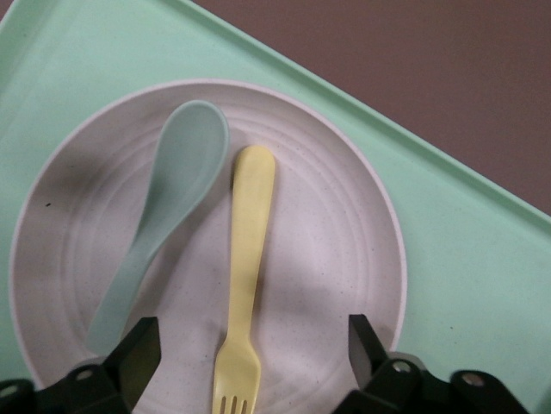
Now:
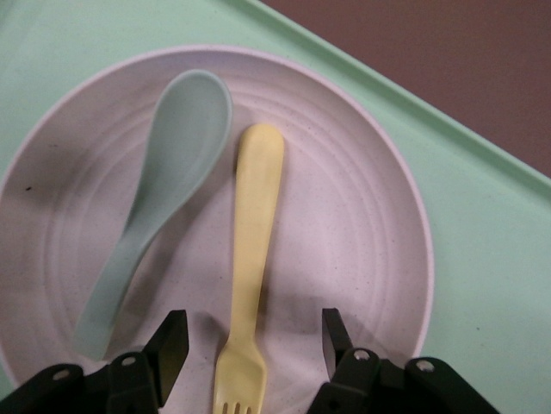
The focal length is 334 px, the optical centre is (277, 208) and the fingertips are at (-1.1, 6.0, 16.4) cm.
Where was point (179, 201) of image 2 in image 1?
[182, 215]
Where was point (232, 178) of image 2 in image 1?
[230, 194]
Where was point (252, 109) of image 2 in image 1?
[247, 132]
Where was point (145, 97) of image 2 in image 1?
[152, 122]
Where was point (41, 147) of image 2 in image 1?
[60, 168]
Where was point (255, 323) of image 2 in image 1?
[250, 324]
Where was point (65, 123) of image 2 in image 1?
[81, 147]
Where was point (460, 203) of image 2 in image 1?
[433, 214]
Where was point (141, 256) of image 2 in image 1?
[148, 264]
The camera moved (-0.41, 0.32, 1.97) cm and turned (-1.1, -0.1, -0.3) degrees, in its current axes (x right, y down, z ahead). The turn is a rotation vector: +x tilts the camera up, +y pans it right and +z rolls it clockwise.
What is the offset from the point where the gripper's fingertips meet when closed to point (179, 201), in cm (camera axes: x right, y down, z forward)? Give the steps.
In image 1: (182, 215)
Lens distortion: small
Corrected for the turn = (182, 215) rotated by (1.1, 0.1, 0.3) degrees = (183, 208)
Disparity in y = 208 - 201 = 7 px, too small to triangulate
Estimated depth ≈ 15.5 cm
Right of the camera = (x - centre x) × depth / focal length = (179 - 277) × 15.5 / 334 = -4.5 cm
Down from the camera = (y - centre y) × depth / focal length = (201 - 208) × 15.5 / 334 = -0.3 cm
From the fingertips = (right, down, depth) - fingertips = (-4.5, -0.3, 15.5) - (-1.1, 6.0, 16.4) = (-3.4, -6.3, -0.9) cm
Between the fingers? no
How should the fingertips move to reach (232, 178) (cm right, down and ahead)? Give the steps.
In image 1: (230, 194)
Lens distortion: small
Corrected for the turn = (230, 194) rotated by (1.1, 0.1, 0.3) degrees = (231, 187)
Disparity in y = 187 - 178 = 9 px, too small to triangulate
Estimated depth ≈ 16.8 cm
Right of the camera = (x - centre x) × depth / focal length = (232 - 277) × 16.8 / 334 = -2.3 cm
Down from the camera = (y - centre y) × depth / focal length = (178 - 208) × 16.8 / 334 = -1.5 cm
From the fingertips = (right, down, depth) - fingertips = (-2.3, -1.5, 16.8) - (-1.1, 6.0, 16.4) = (-1.2, -7.5, 0.4) cm
Between the fingers? no
